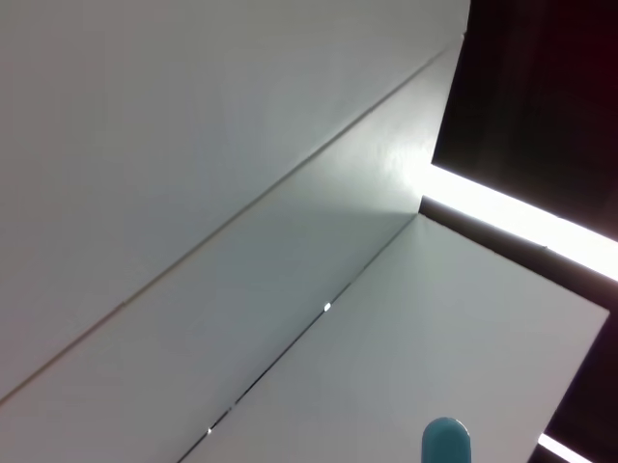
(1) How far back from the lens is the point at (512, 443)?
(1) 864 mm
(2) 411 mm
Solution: 1
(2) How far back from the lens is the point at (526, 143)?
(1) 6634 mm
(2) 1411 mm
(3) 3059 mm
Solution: 3
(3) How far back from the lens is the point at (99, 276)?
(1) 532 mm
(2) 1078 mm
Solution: 1
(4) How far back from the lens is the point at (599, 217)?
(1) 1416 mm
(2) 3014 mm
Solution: 2
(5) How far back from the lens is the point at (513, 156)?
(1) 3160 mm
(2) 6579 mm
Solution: 1
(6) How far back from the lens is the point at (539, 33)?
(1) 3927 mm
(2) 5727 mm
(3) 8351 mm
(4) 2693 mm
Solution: 4
